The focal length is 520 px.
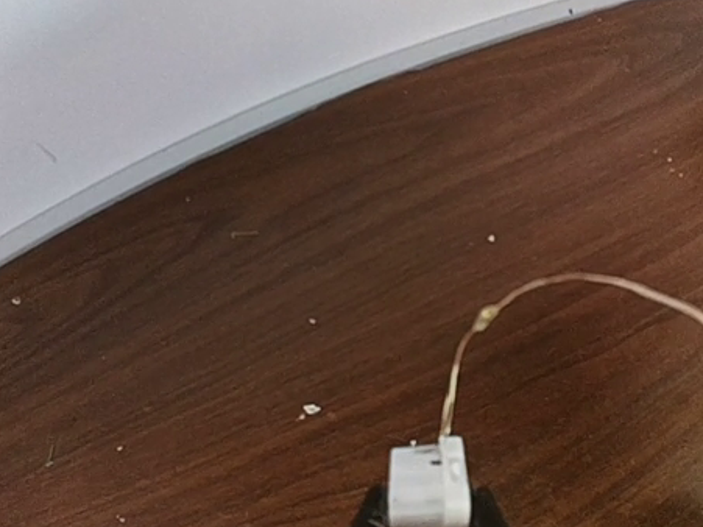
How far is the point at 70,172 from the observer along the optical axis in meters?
0.33

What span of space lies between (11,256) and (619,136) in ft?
1.41

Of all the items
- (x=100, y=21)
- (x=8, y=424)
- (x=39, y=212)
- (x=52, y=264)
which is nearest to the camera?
(x=100, y=21)

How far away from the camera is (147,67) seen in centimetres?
29.2

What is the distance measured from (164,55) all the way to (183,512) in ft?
0.85

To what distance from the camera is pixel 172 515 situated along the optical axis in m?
0.25

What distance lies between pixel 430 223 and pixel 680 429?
187mm

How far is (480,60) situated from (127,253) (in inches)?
10.76

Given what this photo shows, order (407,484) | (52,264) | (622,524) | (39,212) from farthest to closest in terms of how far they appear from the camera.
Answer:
(39,212) > (52,264) > (622,524) > (407,484)

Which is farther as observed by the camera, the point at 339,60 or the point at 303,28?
the point at 339,60

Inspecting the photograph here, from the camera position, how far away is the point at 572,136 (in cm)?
31.6

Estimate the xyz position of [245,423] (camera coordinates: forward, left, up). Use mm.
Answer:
(267, 57, -84)

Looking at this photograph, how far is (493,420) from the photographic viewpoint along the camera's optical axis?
25.5 cm

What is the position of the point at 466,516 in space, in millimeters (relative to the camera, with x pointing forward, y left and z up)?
(78, -18, -42)

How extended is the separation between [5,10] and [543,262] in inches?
12.92

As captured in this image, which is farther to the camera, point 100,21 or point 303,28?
point 303,28

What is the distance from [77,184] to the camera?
13.52 inches

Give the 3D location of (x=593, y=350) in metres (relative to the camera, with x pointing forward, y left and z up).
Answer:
(0.263, -0.131, -0.049)

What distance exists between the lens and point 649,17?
1.171 feet

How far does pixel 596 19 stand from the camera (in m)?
0.36

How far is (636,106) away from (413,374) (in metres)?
0.24

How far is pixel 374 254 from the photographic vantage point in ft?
0.97

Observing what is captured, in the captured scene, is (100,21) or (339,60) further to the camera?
(339,60)
